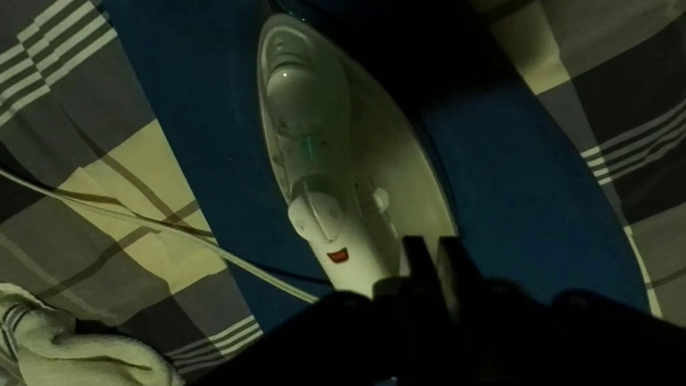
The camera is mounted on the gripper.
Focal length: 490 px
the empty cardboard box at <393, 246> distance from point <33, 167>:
Not in this picture
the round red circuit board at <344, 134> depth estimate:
Not found
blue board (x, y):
<538, 223>
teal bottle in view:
No
